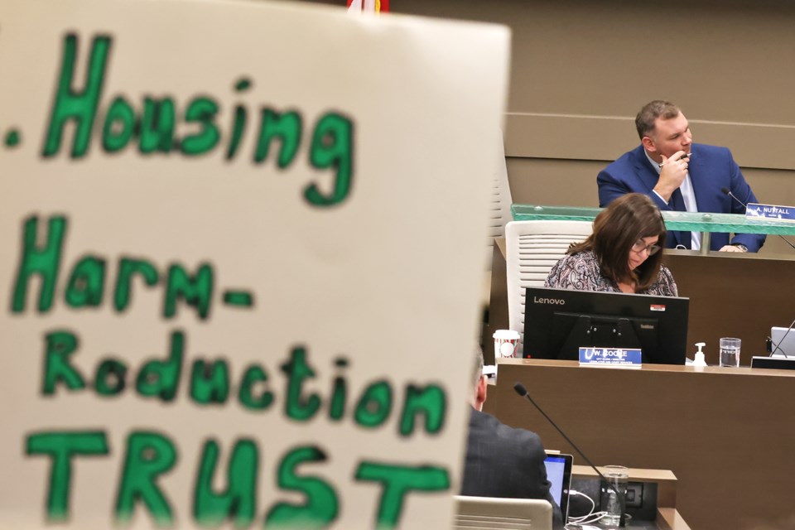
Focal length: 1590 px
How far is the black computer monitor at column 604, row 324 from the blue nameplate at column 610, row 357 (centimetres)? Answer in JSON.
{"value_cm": 16.4}
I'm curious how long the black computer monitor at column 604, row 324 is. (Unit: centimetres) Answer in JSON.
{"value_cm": 50.2}
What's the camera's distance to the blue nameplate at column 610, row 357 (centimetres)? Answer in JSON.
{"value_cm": 482.5}
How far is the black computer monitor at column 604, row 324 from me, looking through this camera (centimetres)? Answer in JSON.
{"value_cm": 495.8}
